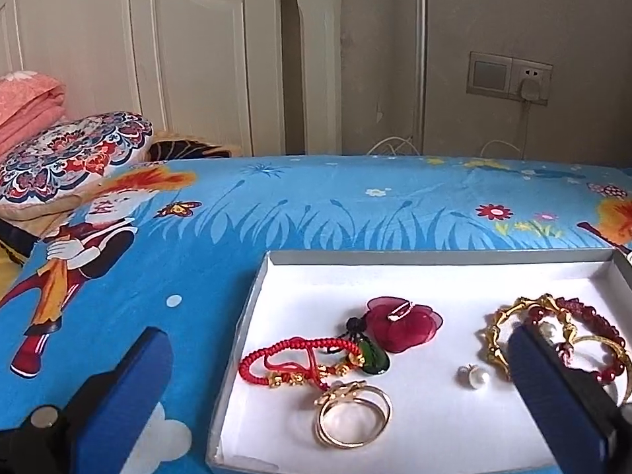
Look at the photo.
[request] If the patterned pillow at (42, 177) is the reference, is the red flower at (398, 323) closer to the camera or farther away?
[reply] closer
[request] The white headboard at (119, 4) stays put; to reach it, must the red flower move farther from the camera or closer to it?
[reply] farther
[request] Toward the white headboard at (119, 4): must the red flower shift left or right in the frame?
[reply] left
[request] Which side of the image would the red flower move toward on its way to the patterned pillow at (42, 177), the left or the right?
[reply] left
[request] I need to know whether the red flower is too wide for fingers that open to 30 mm. Is it? Yes or no?
[reply] yes
[request] In image coordinates, must the white headboard at (119, 4) move up or down to reach the red flower?
[reply] down
[request] Determine whether the red flower is down or up from the patterned pillow at (42, 177) in the image.
[reply] down
